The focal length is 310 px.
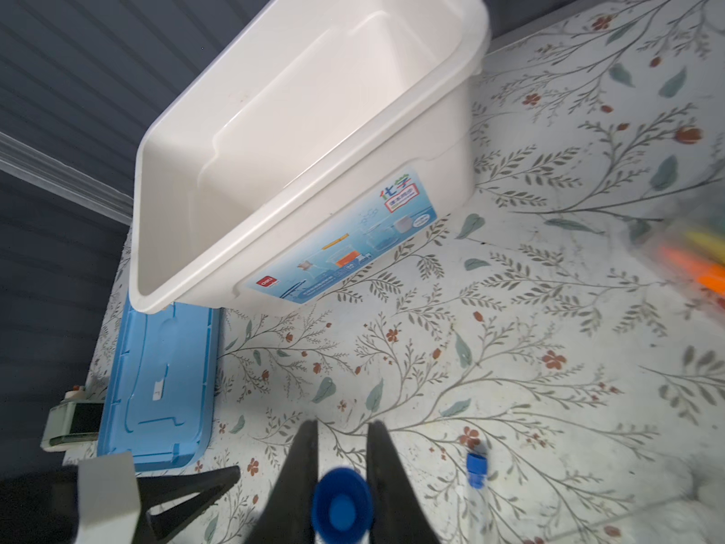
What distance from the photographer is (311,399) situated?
13.38 inches

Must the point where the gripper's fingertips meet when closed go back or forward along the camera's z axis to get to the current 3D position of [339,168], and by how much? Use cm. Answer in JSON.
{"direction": "forward", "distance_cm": 9.4}

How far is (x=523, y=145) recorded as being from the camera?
0.319 meters

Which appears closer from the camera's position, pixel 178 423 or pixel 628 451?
pixel 628 451

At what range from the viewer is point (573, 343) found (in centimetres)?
25.3

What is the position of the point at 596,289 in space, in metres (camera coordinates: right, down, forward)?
(0.186, 0.013, 0.257)

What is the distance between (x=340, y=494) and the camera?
0.067 meters

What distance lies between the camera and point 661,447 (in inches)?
8.55

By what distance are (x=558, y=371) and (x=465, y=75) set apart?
0.709 feet

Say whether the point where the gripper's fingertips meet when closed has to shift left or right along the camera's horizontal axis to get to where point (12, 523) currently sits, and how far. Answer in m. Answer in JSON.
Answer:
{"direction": "left", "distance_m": 0.115}

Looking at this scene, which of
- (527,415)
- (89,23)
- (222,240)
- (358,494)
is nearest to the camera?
(358,494)

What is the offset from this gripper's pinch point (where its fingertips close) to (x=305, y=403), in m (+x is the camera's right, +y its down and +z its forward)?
(-0.058, 0.089, 0.247)

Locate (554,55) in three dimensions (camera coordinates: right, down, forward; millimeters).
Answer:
(203, -215, 332)

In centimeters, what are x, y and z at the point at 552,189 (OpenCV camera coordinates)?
(17.5, -7.2, 29.4)

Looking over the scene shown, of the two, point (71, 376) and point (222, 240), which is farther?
point (71, 376)

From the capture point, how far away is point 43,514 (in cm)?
10.6

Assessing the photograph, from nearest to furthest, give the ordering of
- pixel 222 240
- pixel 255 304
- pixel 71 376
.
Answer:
pixel 222 240
pixel 255 304
pixel 71 376

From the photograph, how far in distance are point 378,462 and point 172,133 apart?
40.9 centimetres

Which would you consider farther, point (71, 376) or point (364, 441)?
point (71, 376)

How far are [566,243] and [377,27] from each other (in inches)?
11.00

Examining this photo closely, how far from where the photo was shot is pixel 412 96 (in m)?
0.174

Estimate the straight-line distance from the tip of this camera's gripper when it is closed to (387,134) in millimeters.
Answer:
154

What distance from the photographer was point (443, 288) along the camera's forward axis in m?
0.312

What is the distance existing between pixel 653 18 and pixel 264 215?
0.400 m

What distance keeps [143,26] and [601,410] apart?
61.1 centimetres

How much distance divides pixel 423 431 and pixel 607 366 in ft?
0.495

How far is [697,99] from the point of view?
0.871 feet
